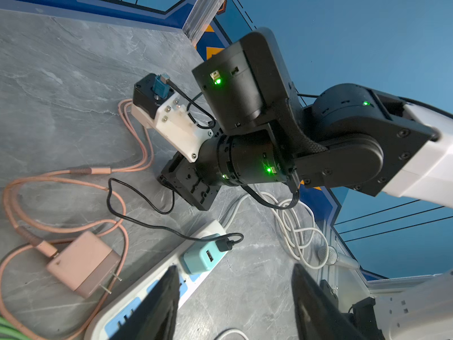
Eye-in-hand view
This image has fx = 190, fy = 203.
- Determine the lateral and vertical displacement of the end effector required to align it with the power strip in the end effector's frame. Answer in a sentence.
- Relative to where the gripper currently aims, the power strip lies 4.7 inches left and 4.4 inches down.
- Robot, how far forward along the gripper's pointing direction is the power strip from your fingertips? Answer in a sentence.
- Moving straight along its axis, the tool tip reaches the level of the power strip after 1.5 inches.
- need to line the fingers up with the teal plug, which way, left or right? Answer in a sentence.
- Relative to the gripper, the teal plug is on the left.
